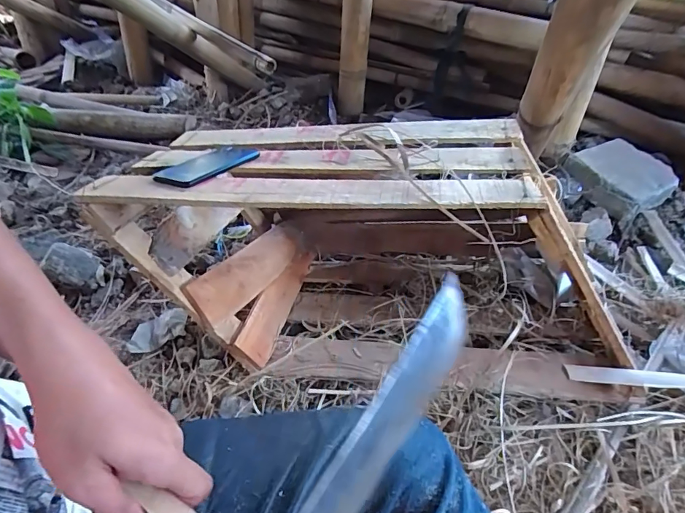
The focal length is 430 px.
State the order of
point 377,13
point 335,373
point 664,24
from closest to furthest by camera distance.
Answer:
point 335,373 → point 664,24 → point 377,13

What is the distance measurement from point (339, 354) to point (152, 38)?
5.778 feet

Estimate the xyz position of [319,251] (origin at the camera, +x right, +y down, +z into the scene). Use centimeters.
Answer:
(-4.9, -1.2, 92.5)

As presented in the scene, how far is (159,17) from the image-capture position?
3.673ft

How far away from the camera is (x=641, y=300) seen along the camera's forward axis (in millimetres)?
810

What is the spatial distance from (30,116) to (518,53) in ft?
4.965

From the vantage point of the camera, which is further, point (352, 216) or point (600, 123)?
point (600, 123)

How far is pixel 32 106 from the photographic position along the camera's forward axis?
4.511 ft

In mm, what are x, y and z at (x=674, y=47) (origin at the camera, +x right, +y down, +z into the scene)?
(903, -569, 1162)

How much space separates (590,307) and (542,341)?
197 millimetres

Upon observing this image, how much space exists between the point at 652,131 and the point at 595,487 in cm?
110.5

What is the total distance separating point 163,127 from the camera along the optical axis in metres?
1.325

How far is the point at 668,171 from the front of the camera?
3.505ft

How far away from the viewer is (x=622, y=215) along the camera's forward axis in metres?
1.015

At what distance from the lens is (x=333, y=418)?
0.405 metres

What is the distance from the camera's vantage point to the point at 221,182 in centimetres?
59.0

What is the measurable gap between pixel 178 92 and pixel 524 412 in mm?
1567

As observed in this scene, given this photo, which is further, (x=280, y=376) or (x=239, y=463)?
(x=280, y=376)

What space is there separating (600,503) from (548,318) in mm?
288

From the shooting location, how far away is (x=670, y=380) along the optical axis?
1.848ft

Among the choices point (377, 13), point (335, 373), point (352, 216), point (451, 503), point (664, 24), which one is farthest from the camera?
point (377, 13)

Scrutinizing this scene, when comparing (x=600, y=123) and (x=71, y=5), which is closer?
(x=600, y=123)

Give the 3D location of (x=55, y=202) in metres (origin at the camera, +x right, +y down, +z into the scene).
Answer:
(-0.739, -0.138, 1.098)
